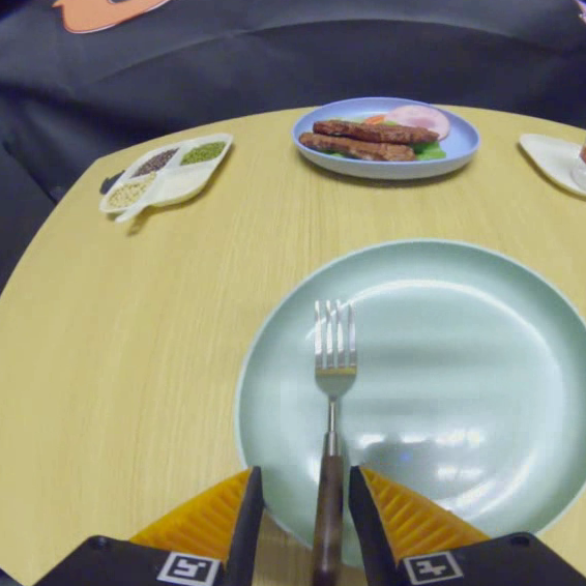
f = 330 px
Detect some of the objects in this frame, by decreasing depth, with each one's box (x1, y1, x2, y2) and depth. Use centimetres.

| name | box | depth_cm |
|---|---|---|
| white divided tray | [99, 134, 233, 222] | 32.9 |
| ham slice | [384, 105, 450, 141] | 31.8 |
| blue plate | [292, 97, 479, 180] | 29.2 |

